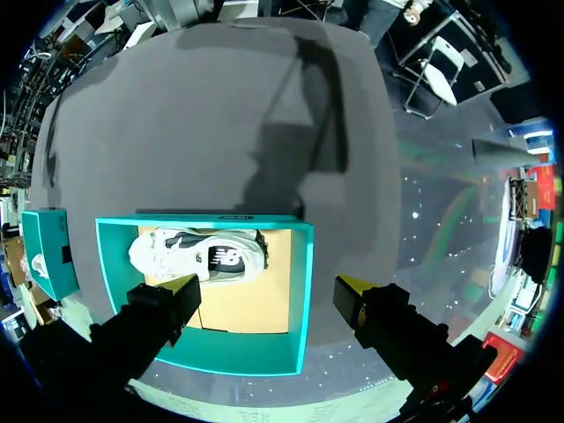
For this image, determine the depth of the spot at pixel 340,95. Measure in m. Just the number. 0.373
Guess how far the spot at pixel 310,129 is from the lens. Measure in m. Just the number. 0.373
For this image, determine the depth of the spot at pixel 397,93. Measure in m. Just the number. 1.153
closest to cam between the spot at pixel 316,55 and the spot at pixel 407,168? spot at pixel 316,55
How far apart, point to point, are the spot at pixel 340,95 and the spot at pixel 265,164 in m? Just the number. 0.259
From where this photo was taken, how far away is the spot at pixel 293,285 in m? Just the number. 0.340
Any idea how far the spot at pixel 310,129 is from the spot at pixel 293,285 in m? Just the number. 0.327
